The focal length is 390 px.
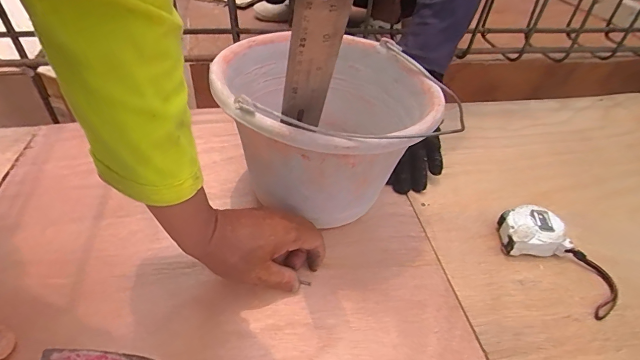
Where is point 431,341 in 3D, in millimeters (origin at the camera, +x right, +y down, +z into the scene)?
(109, 159, 382)

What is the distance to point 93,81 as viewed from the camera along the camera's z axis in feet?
0.843

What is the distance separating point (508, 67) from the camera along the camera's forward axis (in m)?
1.037

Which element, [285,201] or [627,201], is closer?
[285,201]

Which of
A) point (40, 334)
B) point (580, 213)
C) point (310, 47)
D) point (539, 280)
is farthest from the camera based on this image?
point (580, 213)

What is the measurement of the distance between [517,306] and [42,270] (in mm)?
509

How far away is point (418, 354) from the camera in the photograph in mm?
369

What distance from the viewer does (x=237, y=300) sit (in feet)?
1.291

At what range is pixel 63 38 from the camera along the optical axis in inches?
9.50

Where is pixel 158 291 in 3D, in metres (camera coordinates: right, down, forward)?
(-0.165, 0.115, 0.399)

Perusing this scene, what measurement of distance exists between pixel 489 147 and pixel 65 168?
654mm

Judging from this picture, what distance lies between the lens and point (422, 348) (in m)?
0.376

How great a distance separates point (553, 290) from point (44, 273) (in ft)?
1.816

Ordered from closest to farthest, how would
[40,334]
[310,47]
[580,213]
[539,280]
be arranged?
[310,47]
[40,334]
[539,280]
[580,213]

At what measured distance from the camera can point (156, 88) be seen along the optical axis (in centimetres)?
26.9

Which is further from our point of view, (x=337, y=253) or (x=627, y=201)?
(x=627, y=201)

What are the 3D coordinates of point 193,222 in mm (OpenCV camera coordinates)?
(-109, 37, 337)

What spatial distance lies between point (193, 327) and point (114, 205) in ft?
0.678

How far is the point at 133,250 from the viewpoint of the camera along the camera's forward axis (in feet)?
1.433

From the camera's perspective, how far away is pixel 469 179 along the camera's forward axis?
585 millimetres

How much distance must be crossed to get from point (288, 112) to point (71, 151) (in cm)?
39.6

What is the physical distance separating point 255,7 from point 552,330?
949 mm

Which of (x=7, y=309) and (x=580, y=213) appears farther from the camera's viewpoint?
(x=580, y=213)
